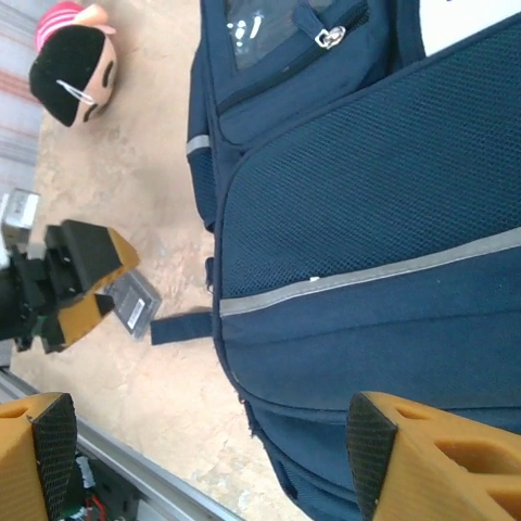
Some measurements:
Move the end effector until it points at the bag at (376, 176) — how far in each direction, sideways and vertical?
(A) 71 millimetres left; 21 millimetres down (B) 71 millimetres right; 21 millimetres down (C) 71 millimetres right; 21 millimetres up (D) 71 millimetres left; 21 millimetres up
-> C
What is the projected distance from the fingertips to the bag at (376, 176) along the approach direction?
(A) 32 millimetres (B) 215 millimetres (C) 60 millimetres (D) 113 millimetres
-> D
